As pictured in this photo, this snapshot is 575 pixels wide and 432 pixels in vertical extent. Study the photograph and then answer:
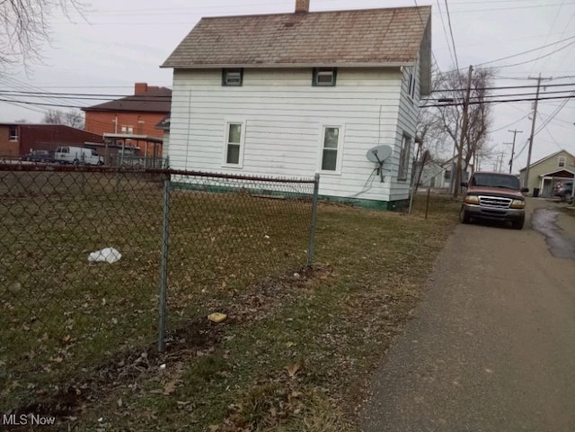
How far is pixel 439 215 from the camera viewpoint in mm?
16219

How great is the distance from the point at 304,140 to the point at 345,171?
1860 mm

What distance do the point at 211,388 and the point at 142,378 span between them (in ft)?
1.68

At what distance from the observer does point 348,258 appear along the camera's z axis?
24.2 ft

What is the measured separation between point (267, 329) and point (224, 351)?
23.9 inches

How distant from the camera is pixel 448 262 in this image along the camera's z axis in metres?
7.91

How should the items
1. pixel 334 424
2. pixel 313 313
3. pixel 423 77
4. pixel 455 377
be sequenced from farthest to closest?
1. pixel 423 77
2. pixel 313 313
3. pixel 455 377
4. pixel 334 424

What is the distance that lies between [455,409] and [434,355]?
2.94 ft

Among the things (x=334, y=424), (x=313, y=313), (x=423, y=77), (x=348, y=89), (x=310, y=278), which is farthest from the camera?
(x=423, y=77)

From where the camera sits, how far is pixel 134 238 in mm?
7648

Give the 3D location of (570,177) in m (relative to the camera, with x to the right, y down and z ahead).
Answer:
(36.49, -4.93, 56.62)

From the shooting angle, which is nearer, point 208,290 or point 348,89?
point 208,290

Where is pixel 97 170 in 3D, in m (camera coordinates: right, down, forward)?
(-1.22, -0.29, 2.82)

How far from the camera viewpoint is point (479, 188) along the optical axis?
13.9 meters

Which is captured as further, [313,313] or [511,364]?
[313,313]

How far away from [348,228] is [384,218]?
9.75ft

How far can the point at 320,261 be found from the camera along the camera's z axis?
7.04 m

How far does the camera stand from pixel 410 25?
15.0 metres

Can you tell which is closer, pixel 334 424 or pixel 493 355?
pixel 334 424

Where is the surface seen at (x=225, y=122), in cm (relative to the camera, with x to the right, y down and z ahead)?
(-234, -353, 1666)

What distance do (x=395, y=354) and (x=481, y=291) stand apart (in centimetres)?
280

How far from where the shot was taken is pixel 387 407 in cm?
298

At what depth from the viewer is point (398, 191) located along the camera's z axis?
54.5ft
